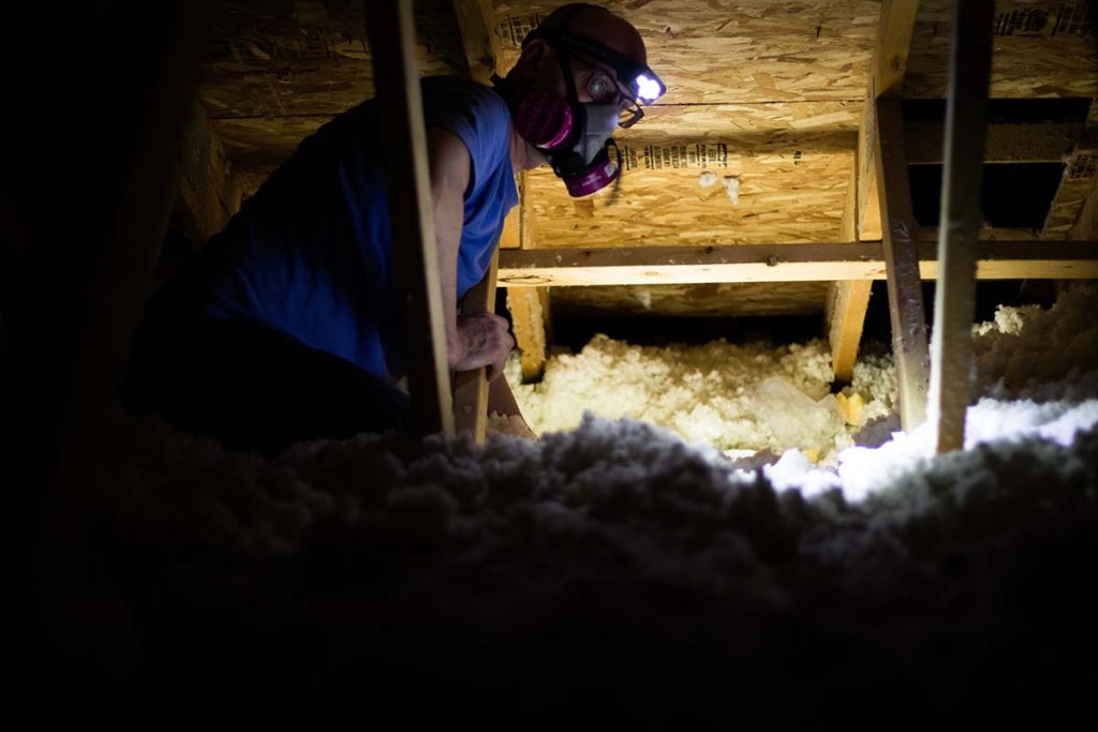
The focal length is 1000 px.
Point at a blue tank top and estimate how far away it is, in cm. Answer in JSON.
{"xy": [349, 233], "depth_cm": 171.5}
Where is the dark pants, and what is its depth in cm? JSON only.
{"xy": [253, 384], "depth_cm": 155.0}
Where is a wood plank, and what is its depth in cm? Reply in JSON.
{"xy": [901, 266], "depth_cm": 218.8}
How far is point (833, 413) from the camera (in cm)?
312.4
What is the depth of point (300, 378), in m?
1.572
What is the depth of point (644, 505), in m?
1.286
